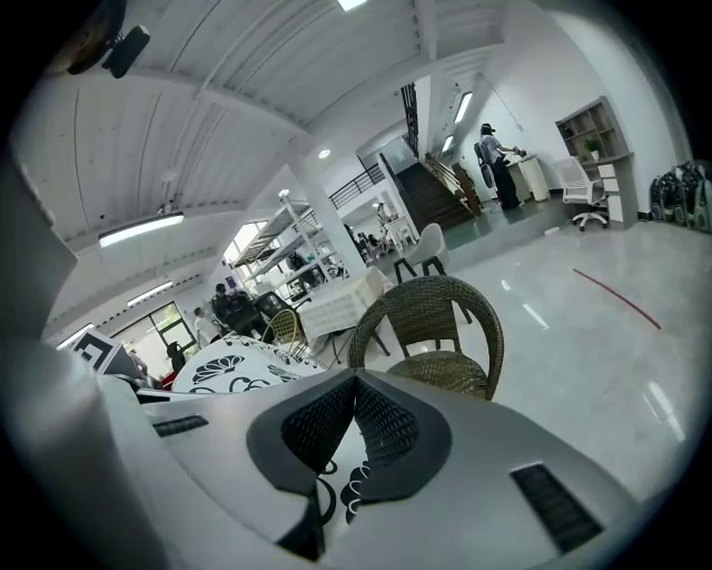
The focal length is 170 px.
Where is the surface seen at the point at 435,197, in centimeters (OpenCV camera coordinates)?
(235.9, -258.4, 442.3)

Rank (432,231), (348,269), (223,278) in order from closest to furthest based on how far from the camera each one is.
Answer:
1. (432,231)
2. (348,269)
3. (223,278)

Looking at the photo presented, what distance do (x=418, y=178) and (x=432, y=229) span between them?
18.967ft

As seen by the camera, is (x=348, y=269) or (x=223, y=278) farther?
(x=223, y=278)

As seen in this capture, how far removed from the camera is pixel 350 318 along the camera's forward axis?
3.943 feet

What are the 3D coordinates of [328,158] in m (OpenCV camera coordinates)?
(-1.247, -5.659, 6.495)

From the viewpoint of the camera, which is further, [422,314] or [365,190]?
[365,190]

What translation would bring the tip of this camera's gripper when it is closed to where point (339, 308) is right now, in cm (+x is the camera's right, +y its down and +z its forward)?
(-11.4, 12.8, 110.3)

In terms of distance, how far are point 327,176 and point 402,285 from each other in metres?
8.73

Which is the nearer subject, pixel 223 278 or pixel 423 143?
pixel 423 143

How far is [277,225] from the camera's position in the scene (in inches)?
93.13

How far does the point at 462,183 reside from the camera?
2970 mm

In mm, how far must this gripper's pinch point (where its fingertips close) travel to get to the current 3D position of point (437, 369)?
592

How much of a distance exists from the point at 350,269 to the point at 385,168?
10.809 feet

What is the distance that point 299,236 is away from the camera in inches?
81.97

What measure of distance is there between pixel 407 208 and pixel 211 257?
16.750 feet

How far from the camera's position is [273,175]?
228.7 centimetres

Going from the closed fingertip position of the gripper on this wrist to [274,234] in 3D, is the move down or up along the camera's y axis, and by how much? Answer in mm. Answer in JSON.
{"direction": "up", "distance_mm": 912}

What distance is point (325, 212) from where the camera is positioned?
90.41 inches

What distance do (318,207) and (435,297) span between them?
2233 mm

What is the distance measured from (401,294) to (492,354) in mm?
391

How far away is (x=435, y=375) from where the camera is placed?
52.1 centimetres

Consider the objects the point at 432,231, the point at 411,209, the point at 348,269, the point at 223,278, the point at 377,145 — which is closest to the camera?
the point at 432,231

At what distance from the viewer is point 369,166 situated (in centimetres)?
732.9

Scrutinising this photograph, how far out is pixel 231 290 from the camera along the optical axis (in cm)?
530.1

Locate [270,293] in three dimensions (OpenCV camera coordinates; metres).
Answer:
(-0.918, 0.099, 1.687)

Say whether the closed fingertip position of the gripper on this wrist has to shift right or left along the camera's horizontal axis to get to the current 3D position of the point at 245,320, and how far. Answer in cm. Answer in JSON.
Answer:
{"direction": "left", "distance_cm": 149.2}
